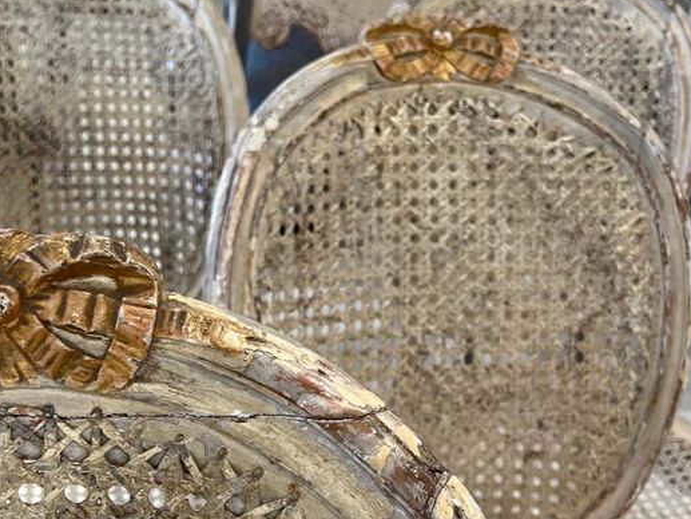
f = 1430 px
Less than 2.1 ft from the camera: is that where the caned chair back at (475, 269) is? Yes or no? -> No
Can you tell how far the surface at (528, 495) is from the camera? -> 4.5 ft
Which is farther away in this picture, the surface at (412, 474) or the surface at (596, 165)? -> The surface at (596, 165)
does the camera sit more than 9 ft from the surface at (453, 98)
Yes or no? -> No
